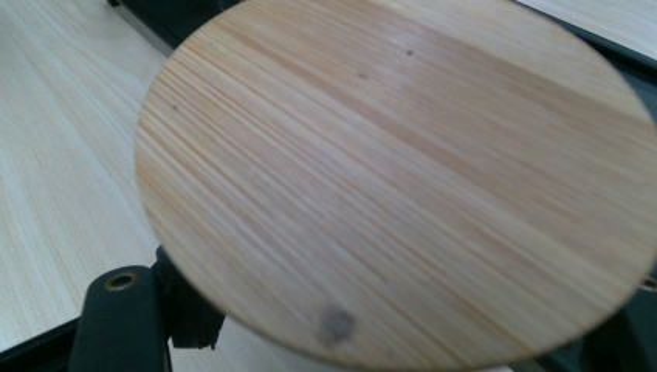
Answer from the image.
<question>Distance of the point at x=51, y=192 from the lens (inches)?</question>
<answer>6.9</answer>
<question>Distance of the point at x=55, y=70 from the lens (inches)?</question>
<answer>9.0</answer>
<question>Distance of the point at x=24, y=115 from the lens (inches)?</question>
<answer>8.1</answer>
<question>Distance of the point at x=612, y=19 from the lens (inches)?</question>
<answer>10.2</answer>
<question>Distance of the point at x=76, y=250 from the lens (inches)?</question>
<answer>6.2</answer>
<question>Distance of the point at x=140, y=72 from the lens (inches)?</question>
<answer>8.9</answer>
